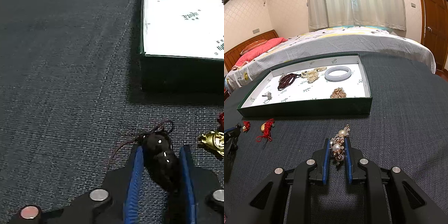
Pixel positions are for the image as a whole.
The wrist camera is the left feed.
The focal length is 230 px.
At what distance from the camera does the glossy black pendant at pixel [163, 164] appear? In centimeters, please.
It's about 11.7cm away.

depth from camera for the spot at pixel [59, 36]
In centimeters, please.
Somewhere near 19.4cm.

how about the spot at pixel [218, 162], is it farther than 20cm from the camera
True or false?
False

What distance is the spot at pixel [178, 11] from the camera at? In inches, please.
It's 7.9in away.

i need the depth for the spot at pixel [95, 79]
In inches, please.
It's roughly 6.5in from the lens.

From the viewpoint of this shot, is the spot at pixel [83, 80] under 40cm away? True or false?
True

